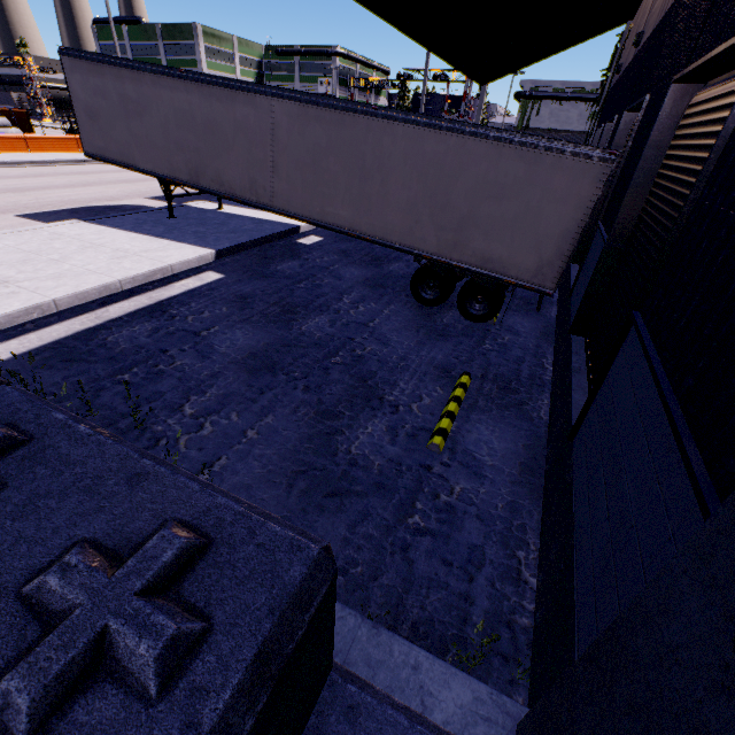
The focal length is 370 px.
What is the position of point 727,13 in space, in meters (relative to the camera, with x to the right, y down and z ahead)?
(3.28, -3.23, 3.35)

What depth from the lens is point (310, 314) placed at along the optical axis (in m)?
8.50

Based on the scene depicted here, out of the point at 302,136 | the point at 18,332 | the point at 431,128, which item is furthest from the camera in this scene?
the point at 302,136

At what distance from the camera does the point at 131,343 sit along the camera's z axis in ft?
21.8

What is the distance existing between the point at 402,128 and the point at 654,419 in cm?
791

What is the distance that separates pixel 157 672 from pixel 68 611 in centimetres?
33

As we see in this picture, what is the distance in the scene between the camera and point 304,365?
6.79 meters

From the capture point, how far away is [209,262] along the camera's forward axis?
10.2 meters

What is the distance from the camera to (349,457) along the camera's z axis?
5.13 meters

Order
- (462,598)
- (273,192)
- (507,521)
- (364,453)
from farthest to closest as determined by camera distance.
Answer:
(273,192), (364,453), (507,521), (462,598)

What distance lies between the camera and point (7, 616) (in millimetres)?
1026

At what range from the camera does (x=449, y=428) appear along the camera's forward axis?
5801 mm

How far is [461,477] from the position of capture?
16.8 feet

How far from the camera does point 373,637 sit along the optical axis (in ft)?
9.02

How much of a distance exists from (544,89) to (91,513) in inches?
2846

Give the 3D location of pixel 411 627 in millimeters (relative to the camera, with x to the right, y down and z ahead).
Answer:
(423, 2487, 3514)

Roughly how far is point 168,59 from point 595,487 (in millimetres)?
87169

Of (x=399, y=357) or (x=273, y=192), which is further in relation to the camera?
(x=273, y=192)

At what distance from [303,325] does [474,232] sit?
436 centimetres

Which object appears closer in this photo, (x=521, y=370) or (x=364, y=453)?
(x=364, y=453)

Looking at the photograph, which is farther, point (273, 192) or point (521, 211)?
point (273, 192)

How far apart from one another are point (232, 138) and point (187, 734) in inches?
459

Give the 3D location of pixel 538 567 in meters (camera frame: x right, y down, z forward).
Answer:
(1.77, 2.09, 3.82)
